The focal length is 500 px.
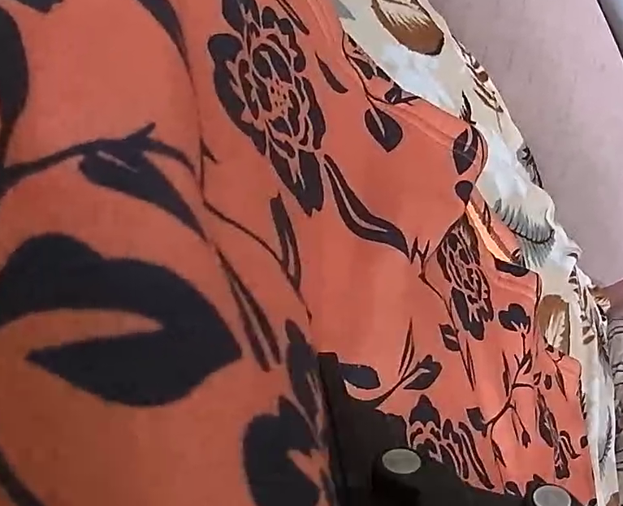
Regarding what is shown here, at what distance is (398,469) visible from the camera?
0.074 m

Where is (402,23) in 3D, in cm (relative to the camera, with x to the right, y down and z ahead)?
(7.8, -18.7, 37.4)

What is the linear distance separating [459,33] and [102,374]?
0.602 meters

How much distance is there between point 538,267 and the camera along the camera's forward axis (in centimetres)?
48.4

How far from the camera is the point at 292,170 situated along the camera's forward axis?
0.143 m

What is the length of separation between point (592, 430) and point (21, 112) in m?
0.627

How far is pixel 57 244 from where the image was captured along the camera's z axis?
2.35 inches

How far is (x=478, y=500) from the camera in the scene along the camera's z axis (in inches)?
2.93

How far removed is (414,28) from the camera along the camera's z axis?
39.1cm

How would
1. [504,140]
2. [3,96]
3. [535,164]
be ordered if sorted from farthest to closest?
[535,164] → [504,140] → [3,96]

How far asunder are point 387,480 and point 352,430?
14mm

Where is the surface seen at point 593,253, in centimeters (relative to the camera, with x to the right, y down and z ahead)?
(48.9, 0.4, 76.5)

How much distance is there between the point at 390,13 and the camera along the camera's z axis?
14.16 inches

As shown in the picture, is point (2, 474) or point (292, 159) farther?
point (292, 159)

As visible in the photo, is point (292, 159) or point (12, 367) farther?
point (292, 159)

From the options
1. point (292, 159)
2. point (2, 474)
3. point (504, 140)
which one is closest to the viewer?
point (2, 474)

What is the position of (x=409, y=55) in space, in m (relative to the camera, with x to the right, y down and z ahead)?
(0.078, -0.150, 0.356)

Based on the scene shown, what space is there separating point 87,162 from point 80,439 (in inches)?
1.58

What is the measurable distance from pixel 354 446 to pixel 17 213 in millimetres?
65

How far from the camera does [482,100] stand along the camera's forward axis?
19.30 inches

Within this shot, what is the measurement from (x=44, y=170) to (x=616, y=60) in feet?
2.582

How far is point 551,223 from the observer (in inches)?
23.32

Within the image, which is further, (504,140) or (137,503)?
(504,140)
